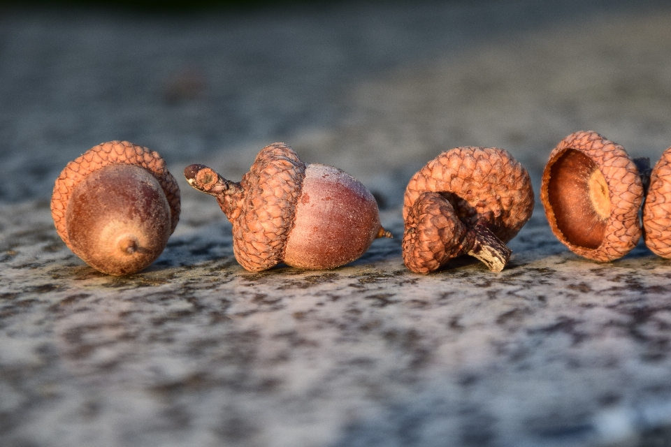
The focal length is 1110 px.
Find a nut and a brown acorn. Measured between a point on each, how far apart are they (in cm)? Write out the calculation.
Nut: at (115, 207), depth ≈ 15.7 cm
Brown acorn: at (293, 211), depth ≈ 15.9 cm
Gap across the image ≈ 2.5 cm
Depth gap = 15.9 − 15.7 = 0.2 cm
Straight-line distance = √(gap across the image² + depth gap²) = √(2.5² + 0.2²) = 2.5 cm
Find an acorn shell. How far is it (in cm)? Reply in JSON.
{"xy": [592, 197], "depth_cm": 16.7}
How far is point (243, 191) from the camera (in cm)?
16.2
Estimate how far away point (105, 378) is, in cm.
13.3
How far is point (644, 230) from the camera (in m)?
0.161
